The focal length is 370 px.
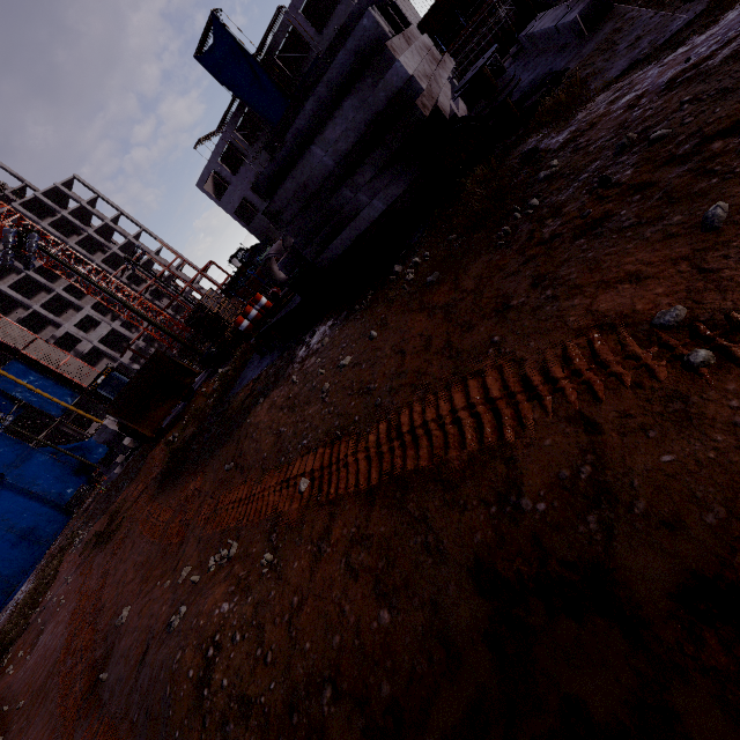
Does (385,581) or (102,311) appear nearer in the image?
(385,581)

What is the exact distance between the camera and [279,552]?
3.65 meters

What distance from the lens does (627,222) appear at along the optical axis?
113 inches

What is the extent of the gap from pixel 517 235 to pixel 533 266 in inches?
30.5

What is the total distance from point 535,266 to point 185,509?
7.54m

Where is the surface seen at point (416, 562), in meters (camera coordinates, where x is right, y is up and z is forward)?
(0.30, -1.24, 2.38)

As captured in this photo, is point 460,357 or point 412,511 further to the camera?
point 460,357

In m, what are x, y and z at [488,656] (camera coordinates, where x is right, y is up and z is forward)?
(0.56, -1.36, 1.76)

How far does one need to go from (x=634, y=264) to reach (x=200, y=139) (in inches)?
2290

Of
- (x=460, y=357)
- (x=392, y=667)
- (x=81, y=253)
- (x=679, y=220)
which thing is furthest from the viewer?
(x=81, y=253)

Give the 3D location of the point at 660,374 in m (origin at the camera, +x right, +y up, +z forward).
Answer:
(1.48, -0.02, 1.88)

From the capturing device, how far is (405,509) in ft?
9.11

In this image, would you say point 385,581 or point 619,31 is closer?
point 385,581

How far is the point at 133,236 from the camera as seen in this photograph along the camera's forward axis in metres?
64.5

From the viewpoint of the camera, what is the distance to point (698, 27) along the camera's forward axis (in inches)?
152

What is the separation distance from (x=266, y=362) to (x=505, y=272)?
26.1 ft

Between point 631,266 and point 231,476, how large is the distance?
619 centimetres

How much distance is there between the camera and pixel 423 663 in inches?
78.5

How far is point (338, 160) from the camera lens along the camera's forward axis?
7.19 meters

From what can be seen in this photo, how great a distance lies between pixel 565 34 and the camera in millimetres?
6863

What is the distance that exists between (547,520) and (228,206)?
4938 centimetres

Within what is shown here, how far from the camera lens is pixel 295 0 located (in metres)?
29.5

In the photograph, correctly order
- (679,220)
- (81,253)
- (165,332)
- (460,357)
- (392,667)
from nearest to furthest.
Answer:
(392,667) < (679,220) < (460,357) < (165,332) < (81,253)
